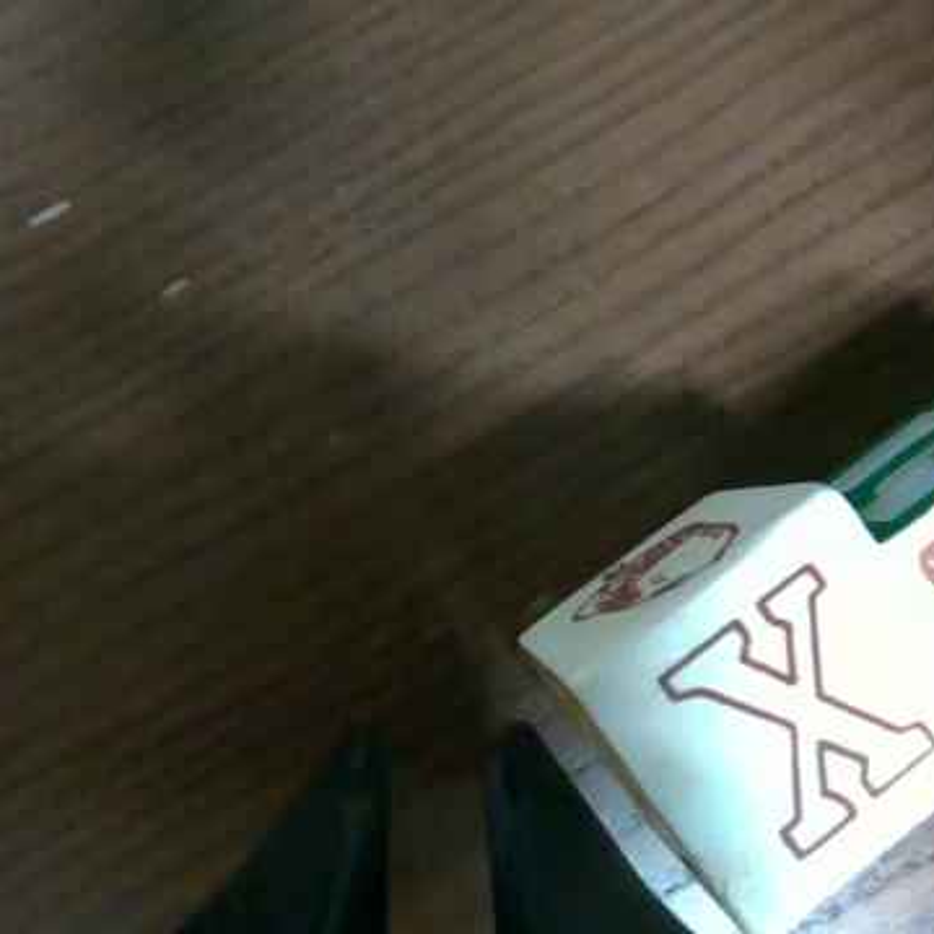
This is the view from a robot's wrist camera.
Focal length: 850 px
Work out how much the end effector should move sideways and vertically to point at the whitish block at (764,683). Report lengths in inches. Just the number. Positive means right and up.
1.1, 0.9

